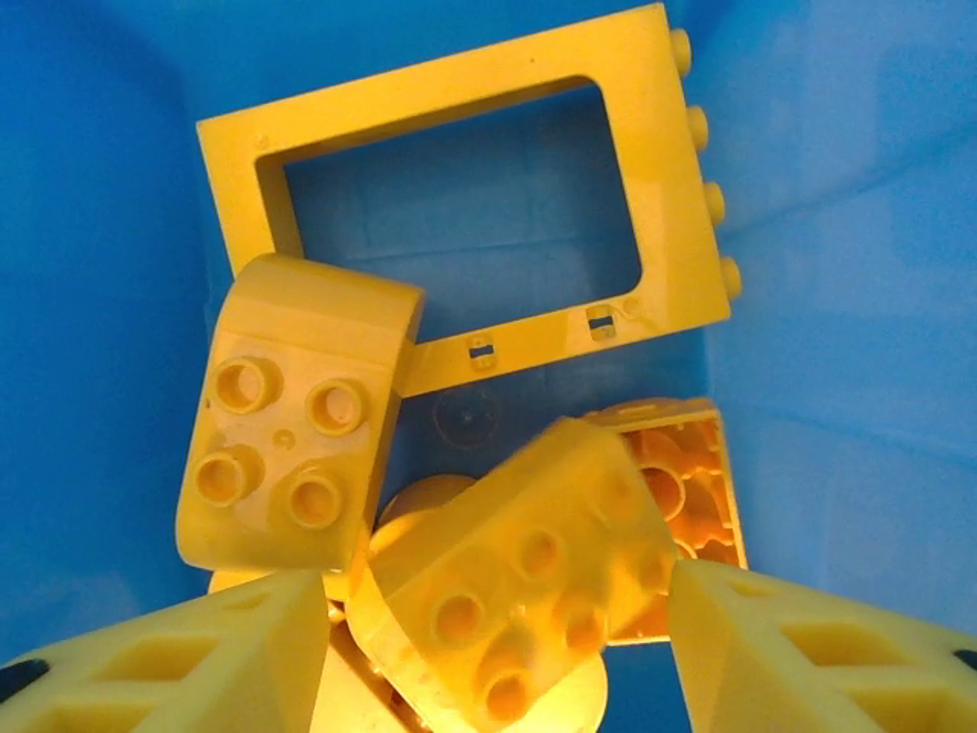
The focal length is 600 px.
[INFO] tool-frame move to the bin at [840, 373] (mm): right 56 / up 30 / forward 17
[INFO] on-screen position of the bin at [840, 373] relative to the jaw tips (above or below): above
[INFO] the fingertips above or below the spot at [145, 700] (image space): above
